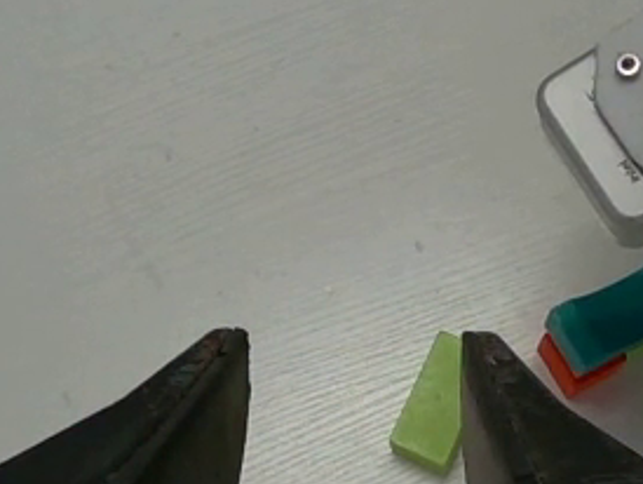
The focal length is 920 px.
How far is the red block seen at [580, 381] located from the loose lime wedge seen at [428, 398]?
around 6.3 centimeters
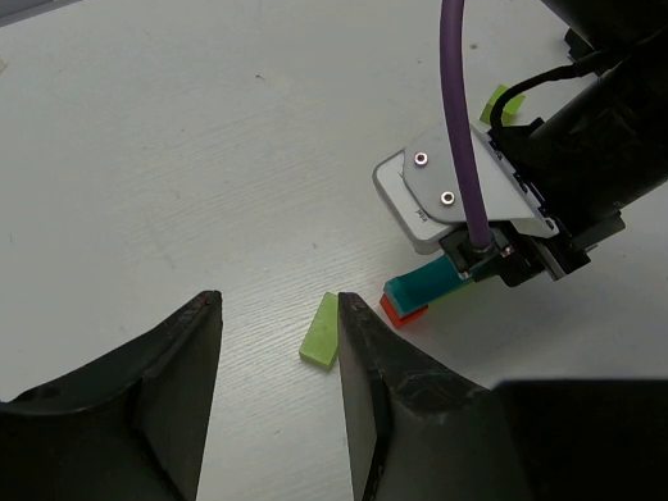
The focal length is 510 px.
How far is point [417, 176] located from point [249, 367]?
around 23.0 centimeters
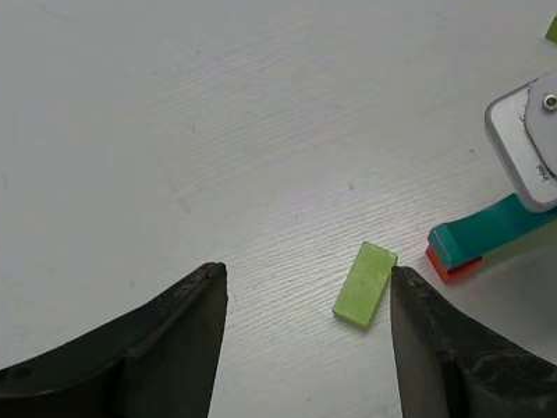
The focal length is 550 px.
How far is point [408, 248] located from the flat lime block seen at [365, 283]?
around 4.7 centimeters
